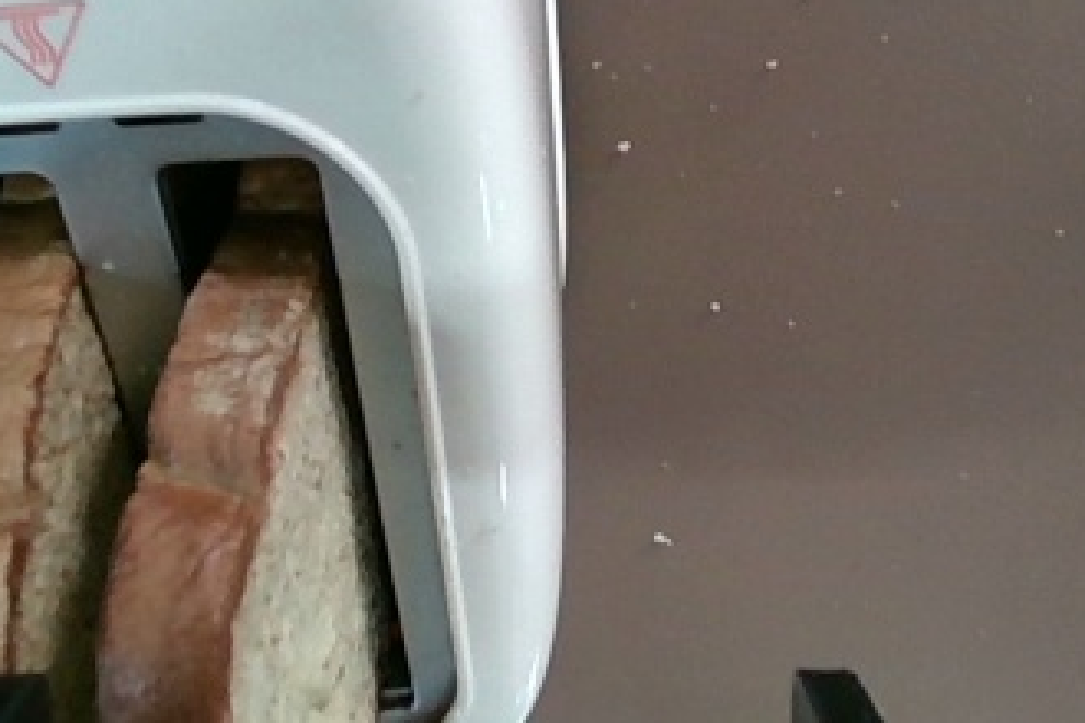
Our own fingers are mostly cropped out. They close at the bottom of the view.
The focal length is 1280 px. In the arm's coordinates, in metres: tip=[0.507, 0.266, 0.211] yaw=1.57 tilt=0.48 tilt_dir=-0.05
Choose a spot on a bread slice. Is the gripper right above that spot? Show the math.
Bread slice: pixel (238, 612)
Spot straight below the gripper: (452, 410)
Gap right in the image ≈ -0.025 m
Gap up in the image ≈ 0.010 m, after correcting for the viewing angle (in raw pixels, the point is below the landing spot)
Image right, in the arm's axes = (cos(yaw), sin(yaw)) = (cos(1.57), sin(1.57)) = (0.001, 1.000)
Image up, in the arm's axes = (-sin(yaw), cos(yaw)) = (-1.000, 0.001)
Move = gap right × image right + gap up × image up = -0.025 × (0.001, 1.000) + 0.010 × (-1.000, 0.001) = (-0.010, -0.025) m
New position = tip + move = (0.507, 0.266) + (-0.010, -0.025) = (0.497, 0.241) m
Distance to move = √((-0.010)² + (-0.025)²) = 0.027 m
Lined up (within 0.02 m)? 0.027 ≥ 0.02, so no
